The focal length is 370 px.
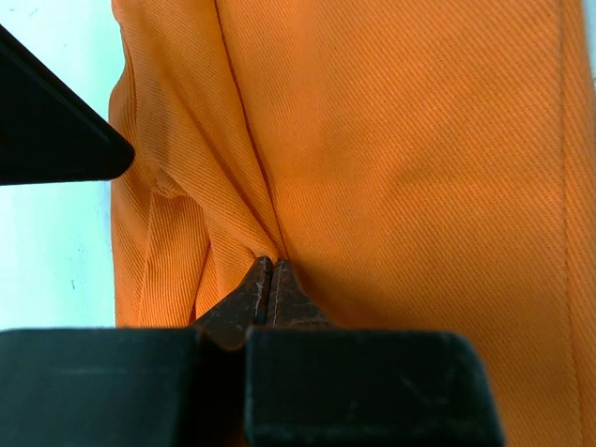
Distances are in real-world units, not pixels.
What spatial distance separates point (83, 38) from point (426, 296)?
281mm

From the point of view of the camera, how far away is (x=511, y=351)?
0.362 ft

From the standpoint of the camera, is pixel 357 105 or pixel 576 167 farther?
pixel 357 105

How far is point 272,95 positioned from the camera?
151mm

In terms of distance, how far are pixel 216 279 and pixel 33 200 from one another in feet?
0.727

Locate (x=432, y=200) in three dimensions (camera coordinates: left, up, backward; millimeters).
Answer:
(-42, 7, -116)

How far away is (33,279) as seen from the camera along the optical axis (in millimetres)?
290

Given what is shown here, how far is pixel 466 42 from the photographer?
10.9 centimetres

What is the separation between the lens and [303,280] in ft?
0.478

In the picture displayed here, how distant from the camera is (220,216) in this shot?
0.149 metres

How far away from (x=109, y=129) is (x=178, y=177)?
39 mm

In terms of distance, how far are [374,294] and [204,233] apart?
8.4 centimetres

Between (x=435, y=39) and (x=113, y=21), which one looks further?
(x=113, y=21)

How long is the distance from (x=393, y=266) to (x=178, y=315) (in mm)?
105

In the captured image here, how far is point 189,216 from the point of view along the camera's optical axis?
0.169 metres

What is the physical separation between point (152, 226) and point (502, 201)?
0.140 m

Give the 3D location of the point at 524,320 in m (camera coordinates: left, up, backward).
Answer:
(-0.066, -0.028, -0.108)

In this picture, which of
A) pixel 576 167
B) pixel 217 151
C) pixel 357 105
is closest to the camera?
pixel 576 167

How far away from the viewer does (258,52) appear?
0.154 metres

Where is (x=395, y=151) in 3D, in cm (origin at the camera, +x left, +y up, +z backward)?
(-3.2, 2.3, -12.0)

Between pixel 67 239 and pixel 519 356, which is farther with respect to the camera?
pixel 67 239

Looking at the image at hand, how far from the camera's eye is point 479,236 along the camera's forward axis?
11.1 cm

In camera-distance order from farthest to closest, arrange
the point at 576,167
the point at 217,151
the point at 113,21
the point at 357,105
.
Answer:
the point at 113,21
the point at 217,151
the point at 357,105
the point at 576,167
